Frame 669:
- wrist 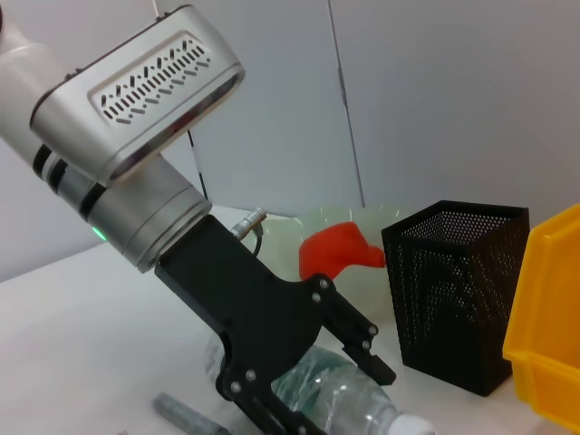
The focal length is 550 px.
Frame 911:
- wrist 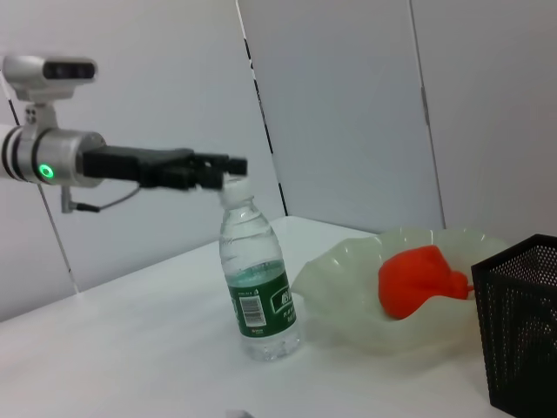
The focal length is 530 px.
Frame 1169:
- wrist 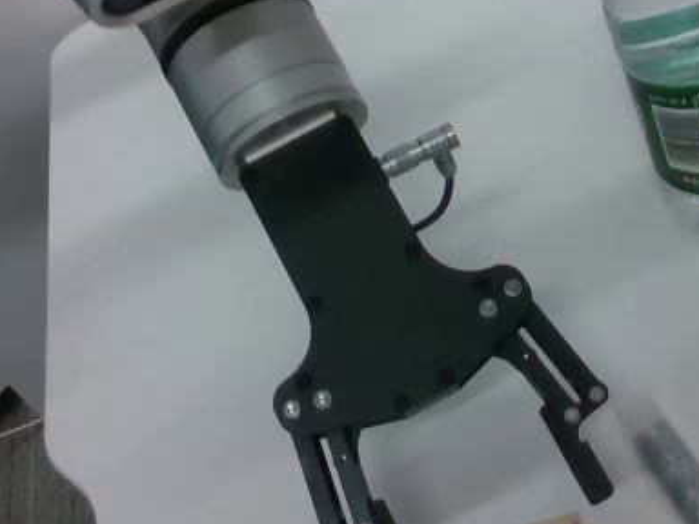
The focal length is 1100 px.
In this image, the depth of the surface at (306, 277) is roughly 34.0 centimetres.
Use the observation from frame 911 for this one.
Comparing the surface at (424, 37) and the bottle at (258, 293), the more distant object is the surface at (424, 37).
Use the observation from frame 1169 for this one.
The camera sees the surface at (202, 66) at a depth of 34.3 centimetres.
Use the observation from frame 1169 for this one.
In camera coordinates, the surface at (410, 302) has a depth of 33.5 centimetres.
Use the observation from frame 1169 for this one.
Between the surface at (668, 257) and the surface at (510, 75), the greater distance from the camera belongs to the surface at (510, 75).
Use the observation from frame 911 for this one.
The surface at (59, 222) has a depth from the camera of 86.0 centimetres.
